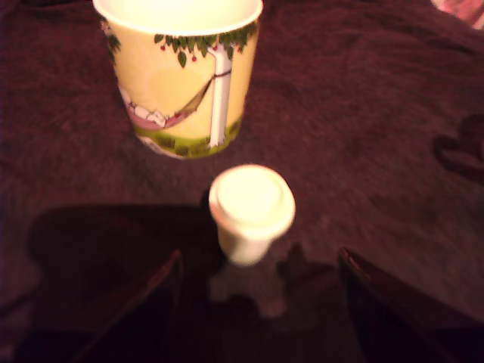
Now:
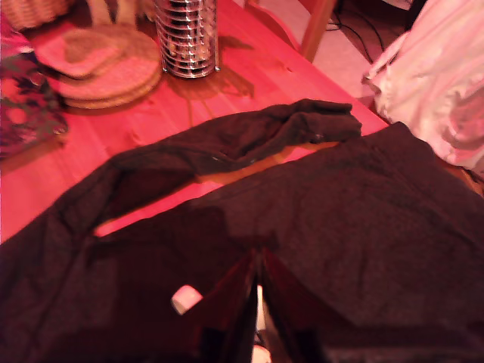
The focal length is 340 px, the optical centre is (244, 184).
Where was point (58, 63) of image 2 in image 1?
out of view
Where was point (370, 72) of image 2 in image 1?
out of view
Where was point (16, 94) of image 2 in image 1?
out of view
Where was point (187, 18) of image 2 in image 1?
out of view
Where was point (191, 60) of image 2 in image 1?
out of view
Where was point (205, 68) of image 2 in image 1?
out of view
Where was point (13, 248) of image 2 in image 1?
out of view
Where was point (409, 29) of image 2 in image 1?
out of view
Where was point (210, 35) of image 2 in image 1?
out of view
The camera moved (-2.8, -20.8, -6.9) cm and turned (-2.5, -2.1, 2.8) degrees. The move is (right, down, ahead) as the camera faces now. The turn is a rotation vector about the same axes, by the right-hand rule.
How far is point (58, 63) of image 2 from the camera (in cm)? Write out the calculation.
Match in image 1: out of view, so can't triangulate
Depth by eye ≈ 47.0 cm
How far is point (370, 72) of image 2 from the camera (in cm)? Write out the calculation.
Match in image 1: out of view, so can't triangulate
Depth by eye ≈ 63.2 cm
